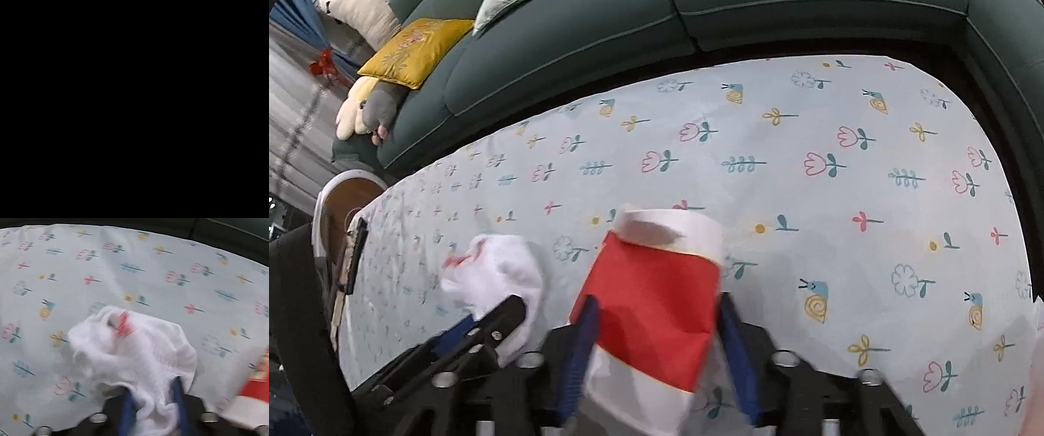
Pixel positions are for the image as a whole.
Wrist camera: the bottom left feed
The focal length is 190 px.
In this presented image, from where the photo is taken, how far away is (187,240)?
0.202 m

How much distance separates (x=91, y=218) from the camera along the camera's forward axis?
558mm

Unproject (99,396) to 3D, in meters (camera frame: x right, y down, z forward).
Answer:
(-0.026, 0.048, 0.123)

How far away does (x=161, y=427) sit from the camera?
89mm

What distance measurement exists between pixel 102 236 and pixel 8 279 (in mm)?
122

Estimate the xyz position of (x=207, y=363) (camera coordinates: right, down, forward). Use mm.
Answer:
(56, 29, 135)

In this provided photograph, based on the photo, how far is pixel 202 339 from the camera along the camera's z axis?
0.144 meters

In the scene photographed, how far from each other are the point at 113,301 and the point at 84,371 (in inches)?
2.64

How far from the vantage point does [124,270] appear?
0.578 feet

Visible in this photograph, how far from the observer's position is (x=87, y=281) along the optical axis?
17.0 cm

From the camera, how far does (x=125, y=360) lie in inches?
4.48

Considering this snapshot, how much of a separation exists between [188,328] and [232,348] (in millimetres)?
42

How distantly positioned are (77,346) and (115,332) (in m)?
0.028

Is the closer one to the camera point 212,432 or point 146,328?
point 212,432

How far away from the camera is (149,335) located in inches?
4.77

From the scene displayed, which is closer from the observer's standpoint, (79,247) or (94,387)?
(94,387)

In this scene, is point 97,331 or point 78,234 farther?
point 78,234

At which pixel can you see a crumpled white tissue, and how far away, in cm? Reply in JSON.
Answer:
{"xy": [134, 356], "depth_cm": 11.3}
